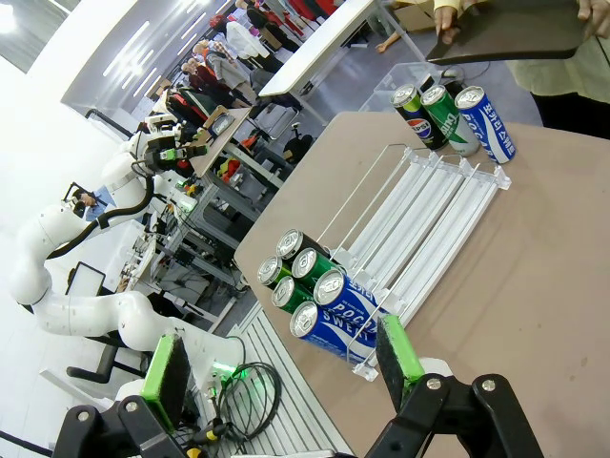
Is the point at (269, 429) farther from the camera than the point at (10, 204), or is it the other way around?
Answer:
point at (10, 204)
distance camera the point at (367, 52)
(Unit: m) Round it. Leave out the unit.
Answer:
3.7
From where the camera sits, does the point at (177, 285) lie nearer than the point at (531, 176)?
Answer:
No
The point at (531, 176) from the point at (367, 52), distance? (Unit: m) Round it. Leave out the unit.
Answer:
3.9
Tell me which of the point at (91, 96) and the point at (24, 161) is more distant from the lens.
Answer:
point at (91, 96)
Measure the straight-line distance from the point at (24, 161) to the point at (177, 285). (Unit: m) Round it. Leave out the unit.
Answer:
2.2
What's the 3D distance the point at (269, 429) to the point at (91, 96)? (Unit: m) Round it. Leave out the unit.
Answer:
4.9
